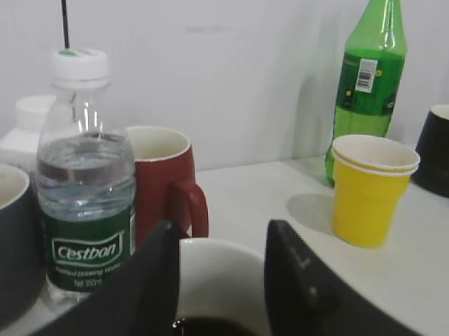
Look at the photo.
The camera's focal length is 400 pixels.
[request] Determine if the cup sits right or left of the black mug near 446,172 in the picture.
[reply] Left
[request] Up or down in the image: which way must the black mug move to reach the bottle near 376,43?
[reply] Up
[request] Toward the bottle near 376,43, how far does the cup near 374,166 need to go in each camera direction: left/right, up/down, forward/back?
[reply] 0.030 m right, 0.116 m up and 0.072 m forward
